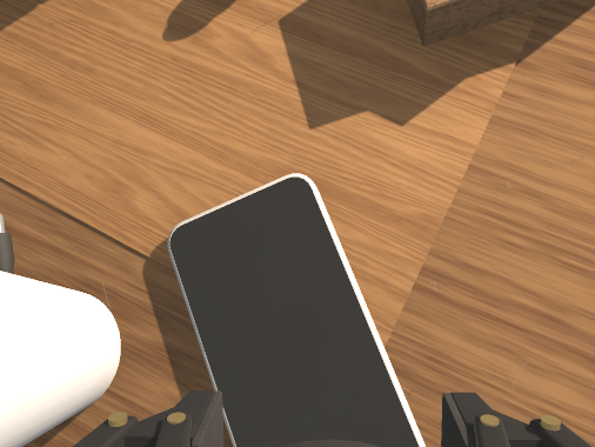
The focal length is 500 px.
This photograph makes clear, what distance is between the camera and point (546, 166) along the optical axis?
20.8 centimetres

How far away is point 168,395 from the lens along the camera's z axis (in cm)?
22.7

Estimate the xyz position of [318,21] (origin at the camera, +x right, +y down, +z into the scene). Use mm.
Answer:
(10, -98, 238)

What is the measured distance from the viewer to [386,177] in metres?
0.220

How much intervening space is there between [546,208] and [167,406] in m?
0.185

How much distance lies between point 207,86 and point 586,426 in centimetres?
22.0

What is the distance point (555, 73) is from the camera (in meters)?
0.213

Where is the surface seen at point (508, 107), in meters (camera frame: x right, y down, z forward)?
(0.093, -0.051, 0.215)

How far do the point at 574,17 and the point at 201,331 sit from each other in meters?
0.215

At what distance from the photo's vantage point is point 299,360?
20.8cm

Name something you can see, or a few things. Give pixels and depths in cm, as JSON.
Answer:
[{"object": "plug", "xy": [0, 246], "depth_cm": 24.5}, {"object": "phone", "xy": [287, 326], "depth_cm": 21.1}, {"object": "cup", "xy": [29, 362], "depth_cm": 16.5}]

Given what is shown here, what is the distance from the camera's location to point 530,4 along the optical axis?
0.694ft

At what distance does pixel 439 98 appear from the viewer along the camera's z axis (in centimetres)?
22.1

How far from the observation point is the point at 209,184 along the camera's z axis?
236 millimetres
